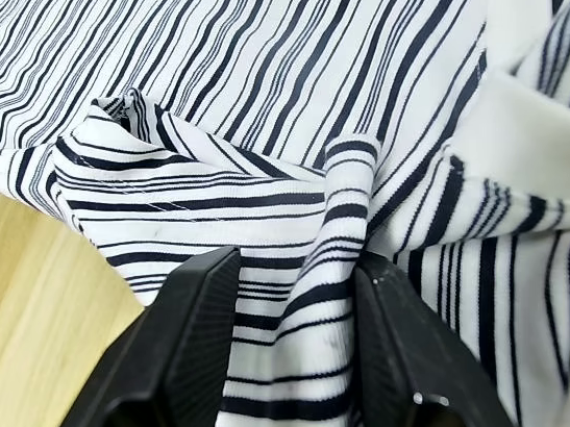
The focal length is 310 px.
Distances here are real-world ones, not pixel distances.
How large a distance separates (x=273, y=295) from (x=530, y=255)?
2.85 inches

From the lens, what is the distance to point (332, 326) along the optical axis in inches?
2.92

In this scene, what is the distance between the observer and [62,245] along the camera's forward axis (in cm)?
15.6

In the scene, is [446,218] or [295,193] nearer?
[446,218]

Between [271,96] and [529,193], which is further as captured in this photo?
[271,96]

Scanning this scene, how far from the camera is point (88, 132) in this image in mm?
129

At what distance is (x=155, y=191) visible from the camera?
0.123 meters

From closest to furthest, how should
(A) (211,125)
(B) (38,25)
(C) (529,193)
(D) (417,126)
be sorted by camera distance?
(C) (529,193)
(D) (417,126)
(A) (211,125)
(B) (38,25)

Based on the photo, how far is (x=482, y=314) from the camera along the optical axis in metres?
0.077

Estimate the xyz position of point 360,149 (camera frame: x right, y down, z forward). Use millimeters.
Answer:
(23, -19, 96)

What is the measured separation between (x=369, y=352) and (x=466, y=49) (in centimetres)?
11.3

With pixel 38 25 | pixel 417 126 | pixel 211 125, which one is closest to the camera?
pixel 417 126

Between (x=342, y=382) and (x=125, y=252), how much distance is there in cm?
8.9

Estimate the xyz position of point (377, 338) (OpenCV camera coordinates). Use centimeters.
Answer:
(1.8, 2.5, 6.0)

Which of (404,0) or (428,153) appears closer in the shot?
(428,153)

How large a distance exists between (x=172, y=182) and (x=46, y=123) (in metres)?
0.110

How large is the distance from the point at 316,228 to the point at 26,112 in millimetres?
189

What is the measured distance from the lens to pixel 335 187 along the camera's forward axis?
3.53 inches

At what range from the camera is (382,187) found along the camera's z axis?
0.317ft

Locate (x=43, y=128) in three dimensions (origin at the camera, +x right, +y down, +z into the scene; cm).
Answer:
(-13.0, -4.5, 18.0)

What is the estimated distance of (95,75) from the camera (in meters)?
0.180

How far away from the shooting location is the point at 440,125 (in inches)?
3.98

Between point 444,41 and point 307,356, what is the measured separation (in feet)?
0.402
